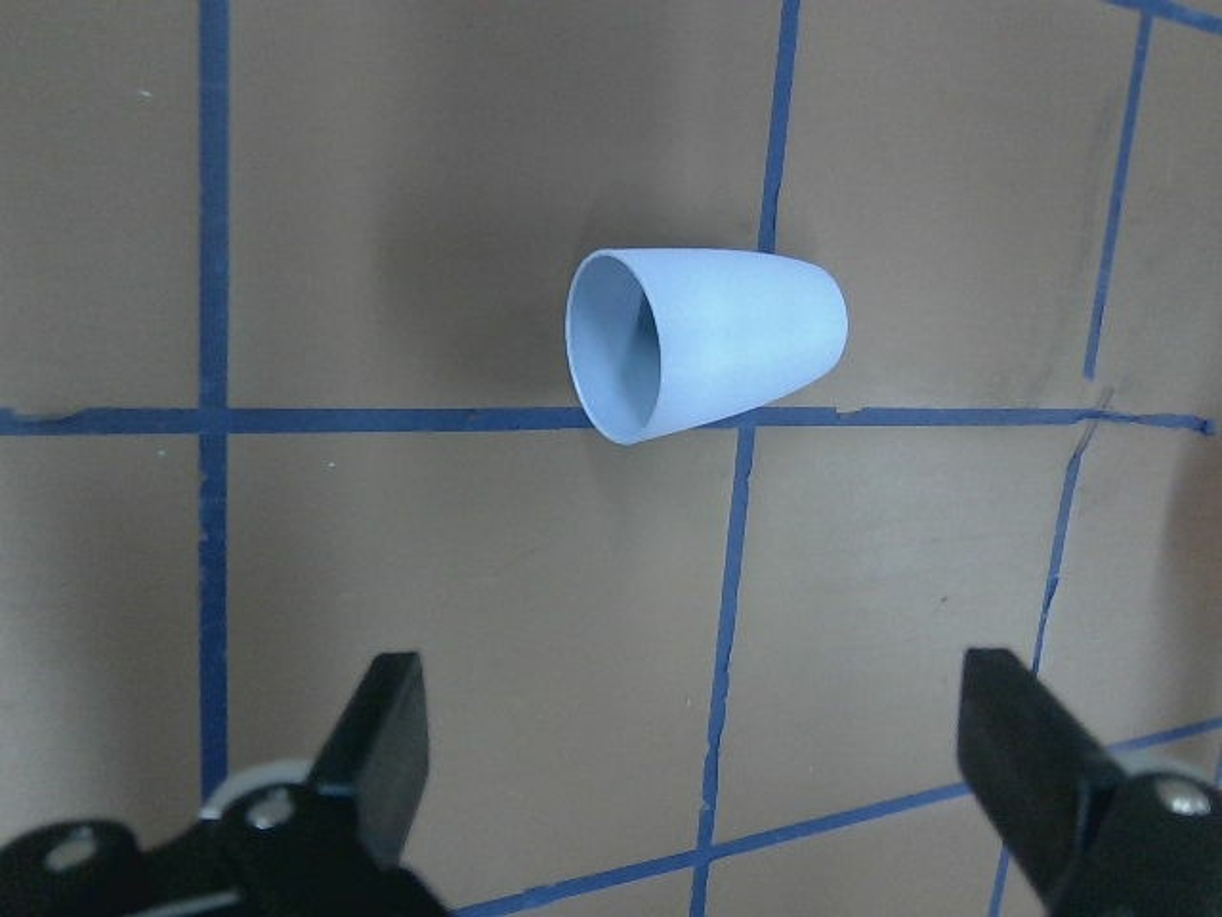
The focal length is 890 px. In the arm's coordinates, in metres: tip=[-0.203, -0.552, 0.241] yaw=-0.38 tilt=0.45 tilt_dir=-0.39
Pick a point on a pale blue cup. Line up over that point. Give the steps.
Pale blue cup: pixel (684, 339)
Where the gripper would land: (412, 440)
Offset right in the image ≈ 0.092 m
Offset up in the image ≈ 0.043 m
Image right, in the arm's axes = (cos(yaw), sin(yaw)) = (cos(-0.38), sin(-0.38)) = (0.929, -0.371)
Image up, in the arm's axes = (-sin(yaw), cos(yaw)) = (0.371, 0.929)
Move = offset right * image right + offset up * image up = 0.092 * (0.929, -0.371) + 0.043 * (0.371, 0.929) = (0.101, 0.006) m
Goal = tip + move = (-0.203, -0.552) + (0.101, 0.006) = (-0.102, -0.546) m
Distance to move = sqrt(0.101^2 + 0.006^2) = 0.101 m
Lined up before the move (within 0.02 m)? 0.101 >= 0.02, so no
